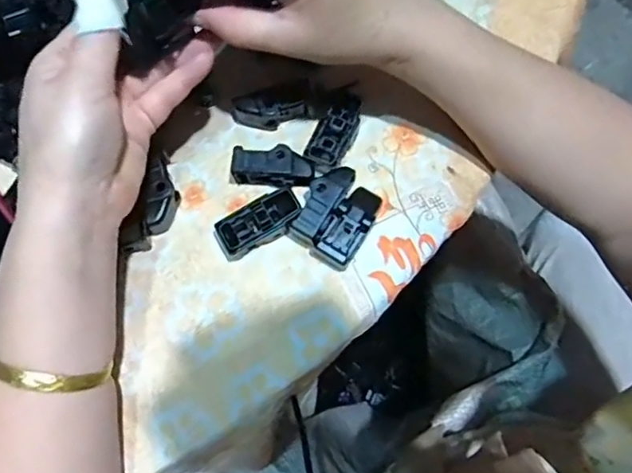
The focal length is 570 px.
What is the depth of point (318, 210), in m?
0.325
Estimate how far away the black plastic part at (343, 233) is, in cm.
33.4
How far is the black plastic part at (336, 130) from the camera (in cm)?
35.2
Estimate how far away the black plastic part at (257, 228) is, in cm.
33.6
